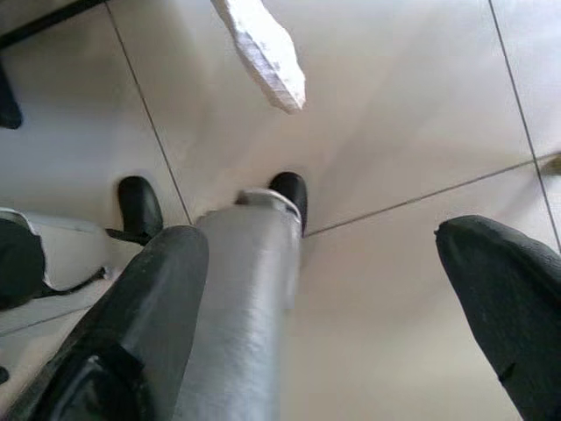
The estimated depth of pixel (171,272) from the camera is 7 cm.
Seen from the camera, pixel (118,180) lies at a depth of 64 cm.
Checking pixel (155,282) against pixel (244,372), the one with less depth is pixel (155,282).
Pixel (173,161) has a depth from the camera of 63 cm.
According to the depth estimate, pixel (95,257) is 40 cm from the camera.
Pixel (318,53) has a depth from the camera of 56 cm.
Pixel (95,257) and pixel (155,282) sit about 38 cm from each other.
